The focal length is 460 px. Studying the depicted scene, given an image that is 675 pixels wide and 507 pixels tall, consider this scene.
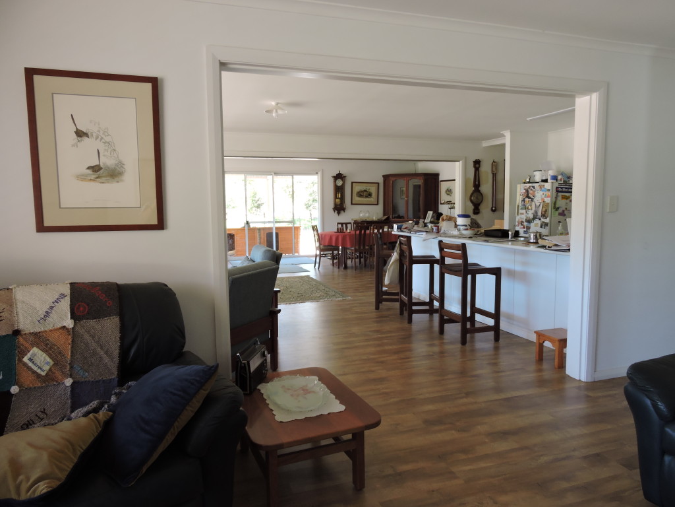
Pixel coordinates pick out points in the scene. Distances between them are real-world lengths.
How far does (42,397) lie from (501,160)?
8026 mm

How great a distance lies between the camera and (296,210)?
35.4ft

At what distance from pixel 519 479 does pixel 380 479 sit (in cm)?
65

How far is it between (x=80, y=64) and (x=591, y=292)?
3.40 metres

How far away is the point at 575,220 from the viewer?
333 centimetres

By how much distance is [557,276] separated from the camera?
3994 millimetres

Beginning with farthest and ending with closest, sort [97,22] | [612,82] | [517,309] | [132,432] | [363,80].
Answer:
1. [517,309]
2. [612,82]
3. [363,80]
4. [97,22]
5. [132,432]

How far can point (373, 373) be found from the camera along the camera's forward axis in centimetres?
356

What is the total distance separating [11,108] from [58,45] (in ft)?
1.21

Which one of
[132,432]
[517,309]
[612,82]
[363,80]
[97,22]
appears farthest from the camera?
[517,309]

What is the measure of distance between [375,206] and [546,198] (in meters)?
5.29

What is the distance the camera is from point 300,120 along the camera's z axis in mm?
6008

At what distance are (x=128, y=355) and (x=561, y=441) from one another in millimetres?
2261

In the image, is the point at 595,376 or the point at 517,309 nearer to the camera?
the point at 595,376

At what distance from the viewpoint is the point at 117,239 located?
2.35 metres

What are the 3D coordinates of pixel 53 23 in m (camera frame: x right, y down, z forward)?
(-1.33, -1.08, 2.18)

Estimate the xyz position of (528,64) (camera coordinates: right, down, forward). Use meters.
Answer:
(1.24, -1.22, 3.00)

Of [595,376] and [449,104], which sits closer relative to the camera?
[595,376]

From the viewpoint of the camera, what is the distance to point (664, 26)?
2885mm

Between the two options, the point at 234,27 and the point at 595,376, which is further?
the point at 595,376

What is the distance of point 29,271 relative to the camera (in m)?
2.26

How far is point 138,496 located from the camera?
4.84 ft

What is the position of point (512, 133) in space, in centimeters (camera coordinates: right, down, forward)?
(266, -182, 705)
